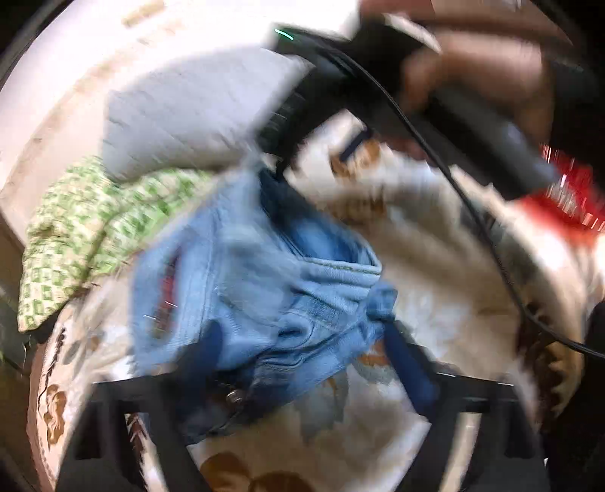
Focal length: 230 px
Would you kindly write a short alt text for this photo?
A gripper reaches towards a crumpled blue item on a patterned bedspread, with a hand holding a black device above it.
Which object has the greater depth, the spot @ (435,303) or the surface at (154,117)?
The surface at (154,117)
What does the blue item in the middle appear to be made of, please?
It appears to be made of denim.
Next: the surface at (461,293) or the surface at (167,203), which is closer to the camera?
The surface at (461,293)
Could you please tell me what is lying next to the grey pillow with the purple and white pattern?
The patterned fabric there is green and white, not purple.
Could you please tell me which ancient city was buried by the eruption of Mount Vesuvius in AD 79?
Pompeii was buried by that eruption, along with nearby towns such as Herculaneum.
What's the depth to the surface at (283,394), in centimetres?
12.2 centimetres
